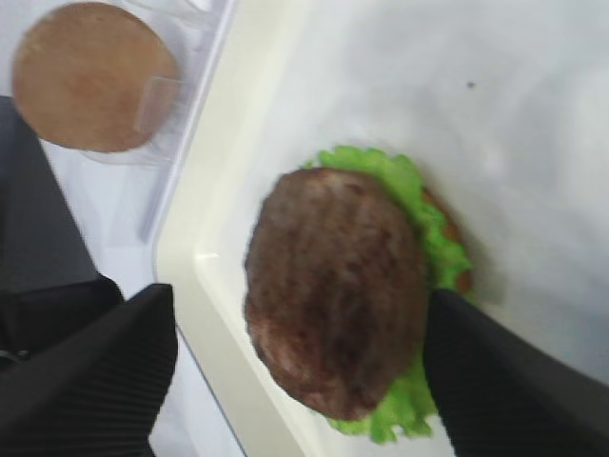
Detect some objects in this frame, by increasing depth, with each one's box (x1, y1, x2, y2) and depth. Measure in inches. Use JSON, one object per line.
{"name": "brown burger patty", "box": [245, 169, 427, 420], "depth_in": 6.1}
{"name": "white cutting board", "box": [158, 0, 609, 457], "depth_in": 6.3}
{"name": "green lettuce", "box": [304, 146, 472, 444], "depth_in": 6.6}
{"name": "brown round patty", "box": [12, 3, 179, 152], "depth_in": 11.0}

